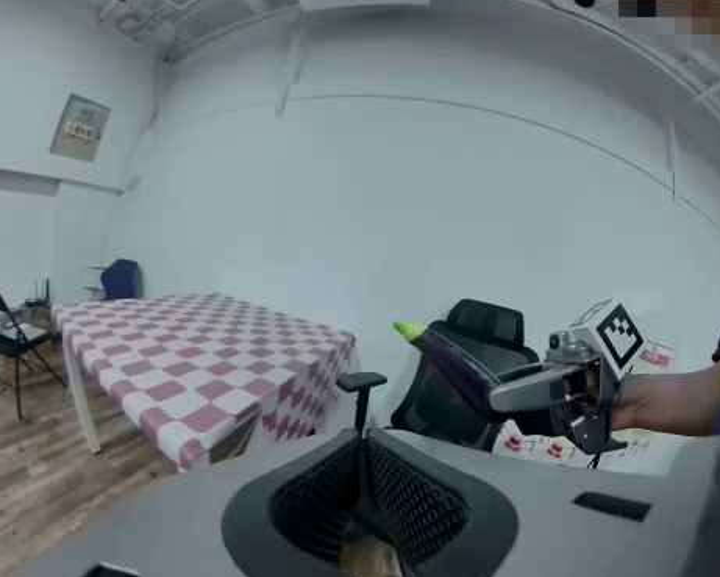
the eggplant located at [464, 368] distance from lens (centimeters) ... 22
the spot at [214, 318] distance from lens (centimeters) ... 100
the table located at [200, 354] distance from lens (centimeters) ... 63
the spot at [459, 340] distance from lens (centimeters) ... 101
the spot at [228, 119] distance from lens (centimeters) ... 147
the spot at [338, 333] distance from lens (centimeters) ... 120
